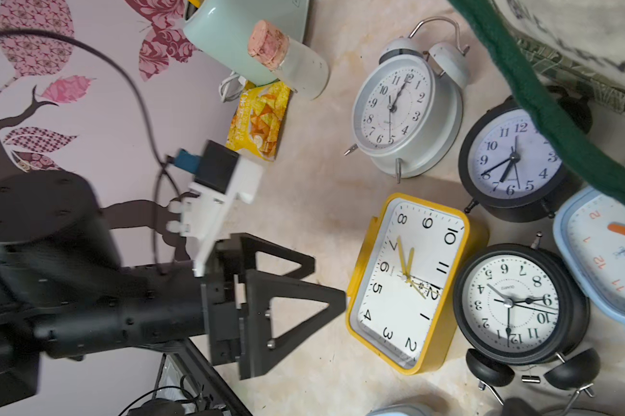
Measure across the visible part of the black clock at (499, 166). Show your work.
True size ≈ 9.4 cm
Edge pixels: (471, 128), (539, 219)
Apparent size = √((539 − 471)² + (219 − 128)²) = 114 px
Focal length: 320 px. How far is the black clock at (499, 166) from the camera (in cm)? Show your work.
Depth = focal length × true size / apparent size = 320 × 9.4 / 114 = 26.4 cm
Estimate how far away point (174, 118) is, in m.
0.671
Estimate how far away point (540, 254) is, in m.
0.240
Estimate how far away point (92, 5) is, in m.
0.549
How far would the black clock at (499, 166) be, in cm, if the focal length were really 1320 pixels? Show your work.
Depth = focal length × true size / apparent size = 1320 × 9.4 / 114 = 108.8 cm
